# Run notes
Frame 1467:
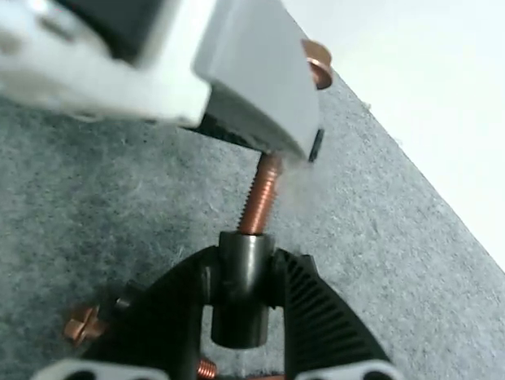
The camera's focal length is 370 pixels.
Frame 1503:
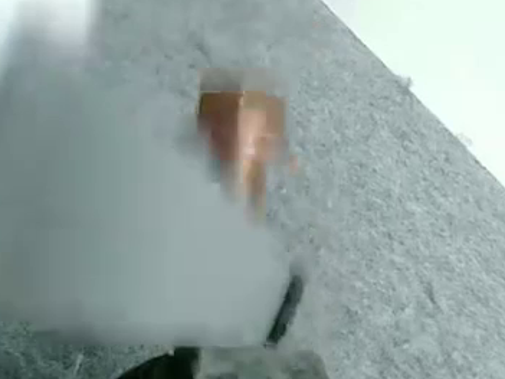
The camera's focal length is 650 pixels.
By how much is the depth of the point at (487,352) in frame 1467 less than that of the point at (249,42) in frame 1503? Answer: 11.7 cm
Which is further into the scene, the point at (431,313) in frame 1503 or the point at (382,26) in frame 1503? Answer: the point at (382,26) in frame 1503
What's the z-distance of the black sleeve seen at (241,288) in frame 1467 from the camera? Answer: about 11.3 cm
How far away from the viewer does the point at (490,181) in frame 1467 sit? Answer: about 39.4 cm
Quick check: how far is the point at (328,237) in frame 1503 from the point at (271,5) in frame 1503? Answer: about 22.1 cm
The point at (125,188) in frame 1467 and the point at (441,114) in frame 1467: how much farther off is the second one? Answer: about 19.7 cm
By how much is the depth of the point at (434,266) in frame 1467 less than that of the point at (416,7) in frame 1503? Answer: 13.3 cm
